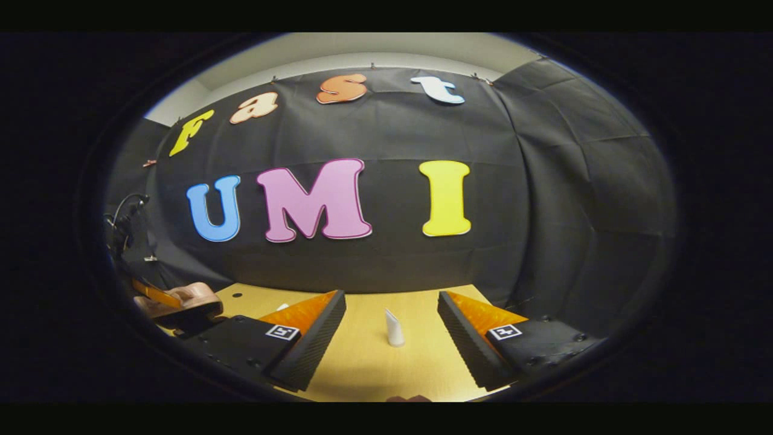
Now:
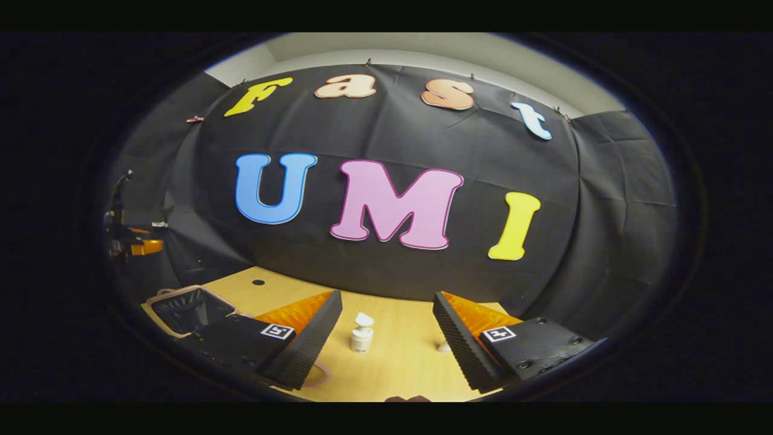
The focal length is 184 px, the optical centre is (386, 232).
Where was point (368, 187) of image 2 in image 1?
[281, 191]
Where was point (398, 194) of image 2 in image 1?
[307, 192]
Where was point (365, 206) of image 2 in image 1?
[283, 209]
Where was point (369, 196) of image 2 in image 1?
[284, 199]
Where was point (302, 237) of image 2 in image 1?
[249, 247]
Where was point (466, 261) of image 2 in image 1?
[404, 243]
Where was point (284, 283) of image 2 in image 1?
[257, 293]
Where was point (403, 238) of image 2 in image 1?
[326, 231]
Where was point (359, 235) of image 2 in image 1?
[288, 236]
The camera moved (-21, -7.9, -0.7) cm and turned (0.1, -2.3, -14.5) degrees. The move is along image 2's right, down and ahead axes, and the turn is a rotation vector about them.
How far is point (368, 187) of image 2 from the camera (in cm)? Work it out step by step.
Match in image 1: (281, 191)
Lens distortion: too large to triangulate
Depth by eye ≈ 53.1 cm
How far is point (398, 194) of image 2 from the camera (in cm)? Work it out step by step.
Match in image 1: (307, 192)
Lens distortion: too large to triangulate
Depth by eye ≈ 54.0 cm
